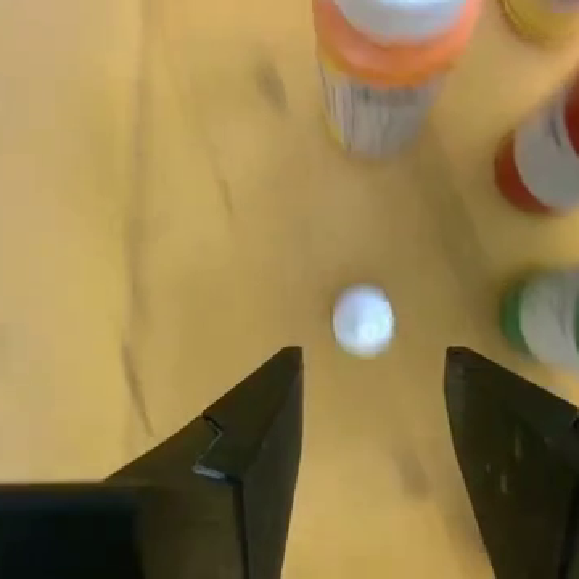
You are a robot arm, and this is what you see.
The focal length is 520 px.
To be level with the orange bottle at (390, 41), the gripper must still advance 0.5 inches.
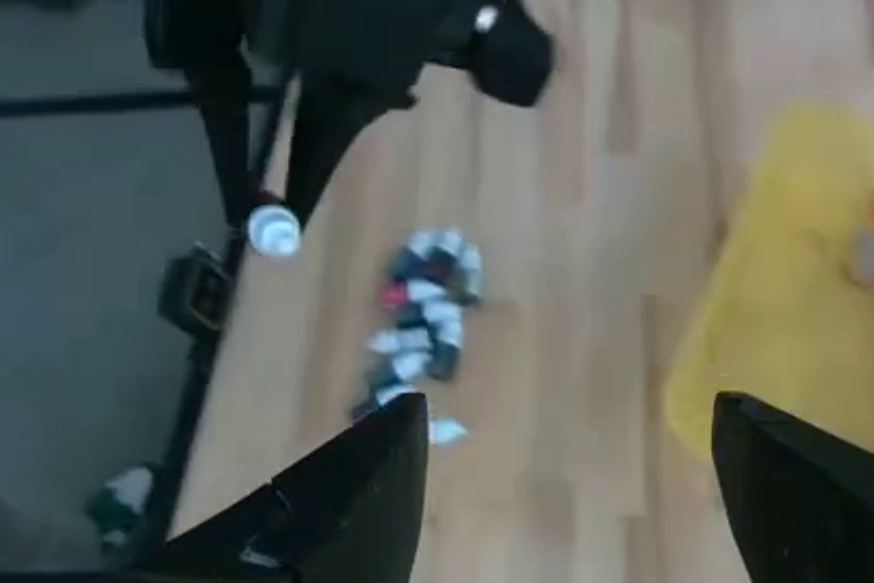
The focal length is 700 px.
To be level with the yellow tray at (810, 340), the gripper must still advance 13.3 inches.
